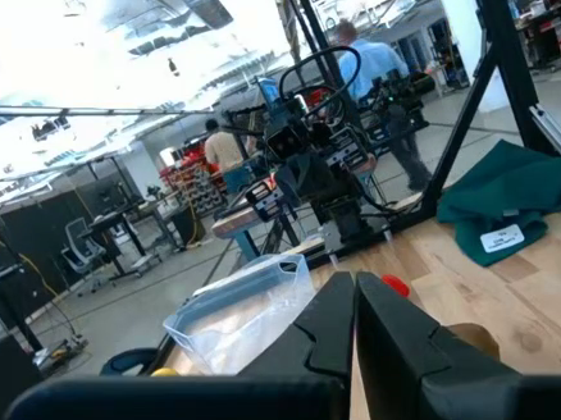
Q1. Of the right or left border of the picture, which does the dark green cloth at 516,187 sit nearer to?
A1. right

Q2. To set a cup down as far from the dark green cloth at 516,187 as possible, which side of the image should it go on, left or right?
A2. left

